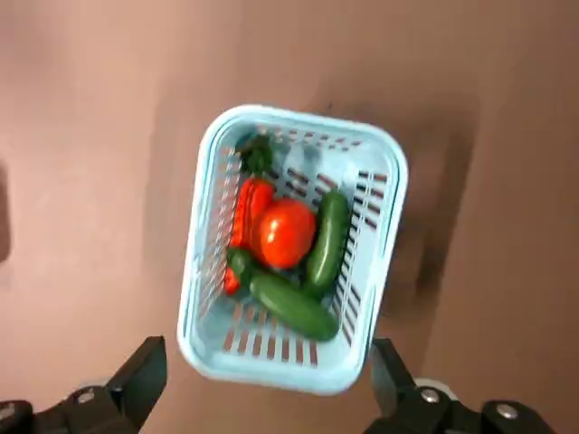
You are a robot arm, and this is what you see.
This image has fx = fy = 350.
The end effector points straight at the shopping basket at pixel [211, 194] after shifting 2.8 in to the left and 2.2 in up.
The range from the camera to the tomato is 16.7 in.
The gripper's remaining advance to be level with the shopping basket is 7.7 in.
